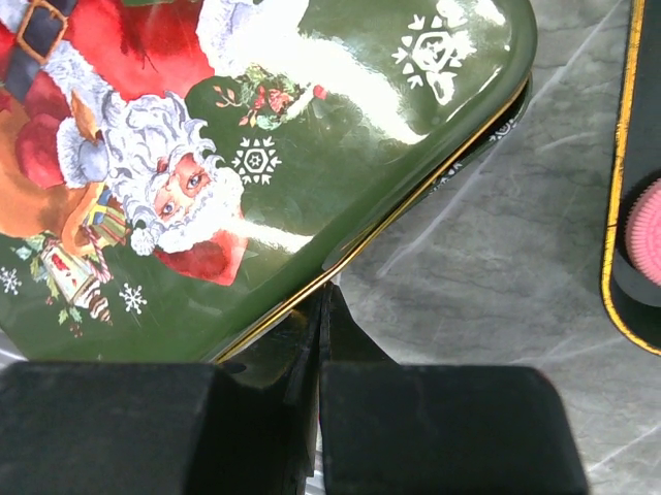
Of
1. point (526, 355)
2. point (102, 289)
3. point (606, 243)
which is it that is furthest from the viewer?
point (526, 355)

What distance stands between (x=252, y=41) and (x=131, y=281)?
68 mm

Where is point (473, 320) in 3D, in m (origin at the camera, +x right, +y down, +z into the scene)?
(0.056, 0.031, 0.169)

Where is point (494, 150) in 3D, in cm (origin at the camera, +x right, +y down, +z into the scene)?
(5.7, -3.5, 14.8)

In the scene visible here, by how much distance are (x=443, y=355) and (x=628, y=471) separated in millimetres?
95

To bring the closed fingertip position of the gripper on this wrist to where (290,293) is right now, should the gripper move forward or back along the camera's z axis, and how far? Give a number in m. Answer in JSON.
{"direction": "back", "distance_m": 0.046}

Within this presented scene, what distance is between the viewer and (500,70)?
0.079 meters

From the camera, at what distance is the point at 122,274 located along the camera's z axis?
0.108 metres

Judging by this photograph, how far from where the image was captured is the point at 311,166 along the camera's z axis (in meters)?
0.091

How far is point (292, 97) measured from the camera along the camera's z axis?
8.8 centimetres

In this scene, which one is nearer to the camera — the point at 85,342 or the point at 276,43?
the point at 276,43

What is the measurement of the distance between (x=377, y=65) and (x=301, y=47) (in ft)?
0.056

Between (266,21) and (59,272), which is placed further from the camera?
(59,272)

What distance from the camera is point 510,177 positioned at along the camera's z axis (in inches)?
5.86

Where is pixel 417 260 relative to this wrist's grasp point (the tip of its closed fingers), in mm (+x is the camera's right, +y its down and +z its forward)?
(38, -12, 17)

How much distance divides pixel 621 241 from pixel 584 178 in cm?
2.6

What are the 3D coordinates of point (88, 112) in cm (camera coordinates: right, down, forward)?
(-6.3, -3.3, 10.1)

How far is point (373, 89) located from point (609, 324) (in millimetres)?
139

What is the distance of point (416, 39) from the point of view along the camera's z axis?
8.0 cm

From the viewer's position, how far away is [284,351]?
0.282 ft

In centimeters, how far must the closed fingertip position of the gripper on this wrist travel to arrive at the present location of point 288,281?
5.1

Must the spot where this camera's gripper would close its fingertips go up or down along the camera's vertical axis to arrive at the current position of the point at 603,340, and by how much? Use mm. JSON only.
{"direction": "down", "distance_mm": 20}

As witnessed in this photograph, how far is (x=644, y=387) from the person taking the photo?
0.162 m

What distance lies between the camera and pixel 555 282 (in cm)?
15.7

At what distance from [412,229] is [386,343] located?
54 millimetres

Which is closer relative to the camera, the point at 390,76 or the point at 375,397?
the point at 375,397

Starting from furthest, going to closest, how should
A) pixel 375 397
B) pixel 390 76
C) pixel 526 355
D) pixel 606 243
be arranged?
pixel 526 355 → pixel 606 243 → pixel 390 76 → pixel 375 397
